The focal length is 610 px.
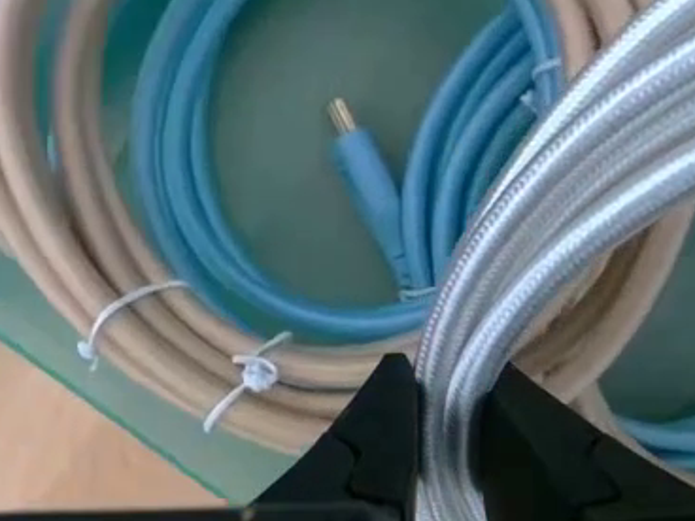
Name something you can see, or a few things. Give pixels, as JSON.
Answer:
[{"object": "white braided USB cable", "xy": [626, 208]}]

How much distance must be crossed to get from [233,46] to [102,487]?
0.473 ft

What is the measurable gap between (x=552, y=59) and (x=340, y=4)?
0.064 meters

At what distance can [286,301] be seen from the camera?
0.517ft

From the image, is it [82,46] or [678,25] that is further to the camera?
[82,46]

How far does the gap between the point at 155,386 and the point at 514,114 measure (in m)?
0.109

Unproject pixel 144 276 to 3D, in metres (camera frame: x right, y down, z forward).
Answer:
(-0.044, 0.004, 0.137)

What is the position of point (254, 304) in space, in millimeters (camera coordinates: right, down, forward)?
(-24, 11, 159)

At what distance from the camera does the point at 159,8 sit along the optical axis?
0.161 metres

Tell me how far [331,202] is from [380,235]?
0.019 metres

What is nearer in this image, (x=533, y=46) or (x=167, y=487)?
(x=533, y=46)

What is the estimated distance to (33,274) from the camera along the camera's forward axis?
13.4 cm

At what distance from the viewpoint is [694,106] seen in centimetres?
8.3

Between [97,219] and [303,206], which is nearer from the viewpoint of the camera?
[97,219]

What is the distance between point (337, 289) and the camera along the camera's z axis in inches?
6.85

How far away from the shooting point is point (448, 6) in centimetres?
16.8

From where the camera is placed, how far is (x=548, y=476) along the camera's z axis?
0.066 meters

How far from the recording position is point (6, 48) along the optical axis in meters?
0.125
